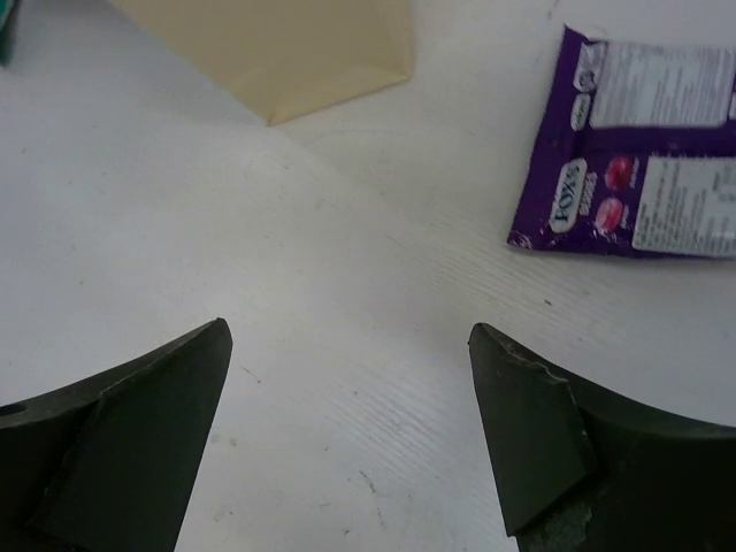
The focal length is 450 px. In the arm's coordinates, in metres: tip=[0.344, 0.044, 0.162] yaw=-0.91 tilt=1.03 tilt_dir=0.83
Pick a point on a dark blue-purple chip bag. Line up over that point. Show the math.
Dark blue-purple chip bag: pixel (633, 177)
Spot straight below the gripper: (421, 334)
Gap right in the picture ≈ 0.119 m
Gap up in the picture ≈ 0.083 m
Picture right, in the arm's axes = (cos(yaw), sin(yaw)) = (cos(-0.91), sin(-0.91)) = (0.614, -0.790)
Picture up, in the arm's axes = (-sin(yaw), cos(yaw)) = (0.790, 0.614)
Move = gap right × picture right + gap up × picture up = 0.119 × (0.614, -0.790) + 0.083 × (0.790, 0.614) = (0.139, -0.043) m
Target = tip + move = (0.344, 0.044) + (0.139, -0.043) = (0.483, 0.001) m
Distance to move = √(0.139² + (-0.043)²) = 0.145 m
Lined up already (within 0.02 m)? 0.145 ≥ 0.02, so no
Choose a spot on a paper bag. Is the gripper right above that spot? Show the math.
Paper bag: pixel (292, 58)
Spot straight below the gripper: (421, 334)
Gap right in the picture ≈ -0.064 m
Gap up in the picture ≈ 0.161 m
Picture right, in the arm's axes = (cos(yaw), sin(yaw)) = (cos(-0.91), sin(-0.91)) = (0.614, -0.790)
Picture up, in the arm's axes = (-sin(yaw), cos(yaw)) = (0.790, 0.614)
Move = gap right × picture right + gap up × picture up = -0.064 × (0.614, -0.790) + 0.161 × (0.790, 0.614) = (0.088, 0.149) m
Target = tip + move = (0.344, 0.044) + (0.088, 0.149) = (0.432, 0.193) m
Distance to move = √(0.088² + 0.149²) = 0.173 m
Lined up (within 0.02 m)? 0.173 ≥ 0.02, so no
